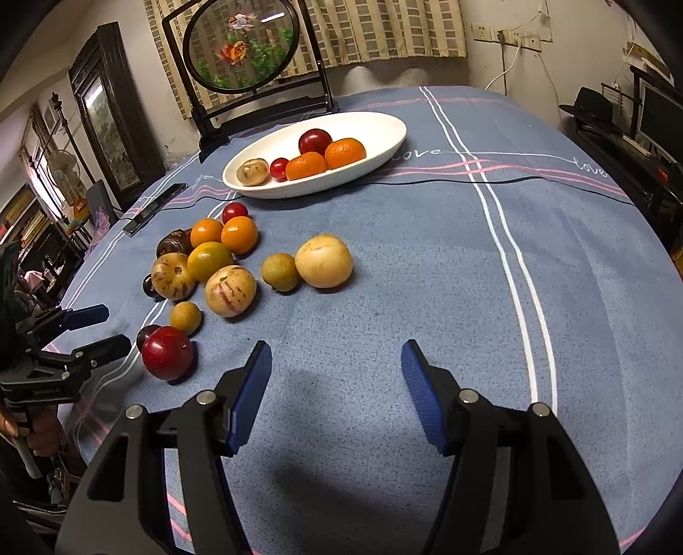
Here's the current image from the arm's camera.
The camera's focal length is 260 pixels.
Q1. Tell me which of the spot at pixel [244, 136] and the spot at pixel [532, 300] sits nearer to the lens.
a) the spot at pixel [532, 300] b) the spot at pixel [244, 136]
A1. a

Q2. Which of these is closer to the viewer: the spot at pixel [380, 278] or the spot at pixel [476, 412]?
a) the spot at pixel [476, 412] b) the spot at pixel [380, 278]
A2. a

Q3. If I'm looking through this camera, how far away is the spot at pixel [230, 373]?
a) 9 cm b) 5 cm
A3. a

